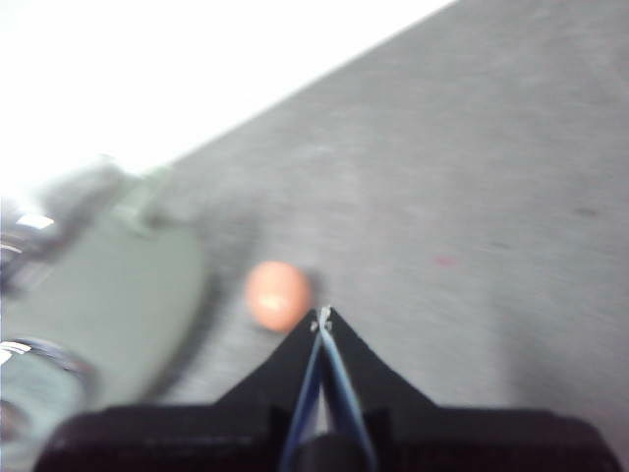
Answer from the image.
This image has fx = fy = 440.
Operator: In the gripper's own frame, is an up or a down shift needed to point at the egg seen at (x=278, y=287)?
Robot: Down.
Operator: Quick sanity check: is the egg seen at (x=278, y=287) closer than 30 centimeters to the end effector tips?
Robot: Yep.
